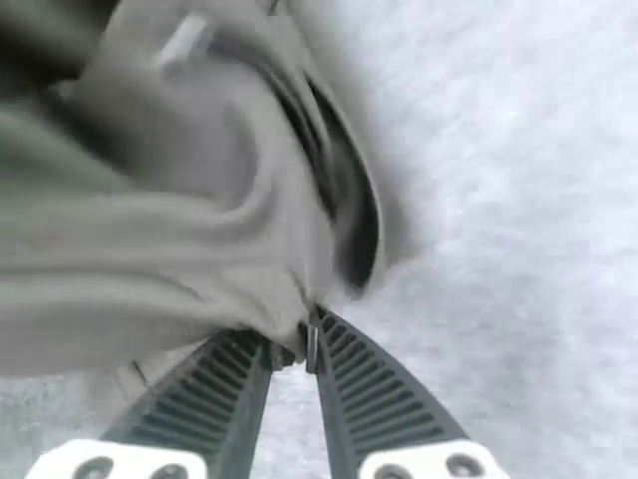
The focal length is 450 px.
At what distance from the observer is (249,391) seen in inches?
3.80

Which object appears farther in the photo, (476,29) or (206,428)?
(476,29)

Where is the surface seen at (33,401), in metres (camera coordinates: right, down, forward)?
(-0.144, 0.079, 0.218)

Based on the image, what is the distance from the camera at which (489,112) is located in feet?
0.783

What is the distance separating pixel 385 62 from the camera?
0.745ft

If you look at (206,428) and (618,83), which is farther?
(618,83)

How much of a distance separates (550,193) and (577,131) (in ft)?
0.120

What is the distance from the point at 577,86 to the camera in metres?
0.244

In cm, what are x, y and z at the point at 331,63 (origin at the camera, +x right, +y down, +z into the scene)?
(0.1, -8.7, 22.3)

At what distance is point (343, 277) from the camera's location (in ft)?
0.766

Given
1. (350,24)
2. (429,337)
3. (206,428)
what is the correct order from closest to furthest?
(206,428) < (350,24) < (429,337)

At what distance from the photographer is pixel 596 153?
0.823ft

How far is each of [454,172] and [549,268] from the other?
80 mm

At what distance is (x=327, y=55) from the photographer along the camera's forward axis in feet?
0.729

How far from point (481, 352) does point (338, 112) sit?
0.154 m

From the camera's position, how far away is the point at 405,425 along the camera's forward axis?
0.089m

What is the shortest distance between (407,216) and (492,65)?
0.090 metres

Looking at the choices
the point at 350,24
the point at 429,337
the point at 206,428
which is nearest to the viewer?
the point at 206,428

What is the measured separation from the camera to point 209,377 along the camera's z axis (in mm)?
98

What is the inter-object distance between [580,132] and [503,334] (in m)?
0.120

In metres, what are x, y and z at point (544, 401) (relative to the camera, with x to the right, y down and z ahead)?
(0.126, 0.094, 0.262)

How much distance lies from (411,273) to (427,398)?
0.149 m

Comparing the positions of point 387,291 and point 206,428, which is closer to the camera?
point 206,428
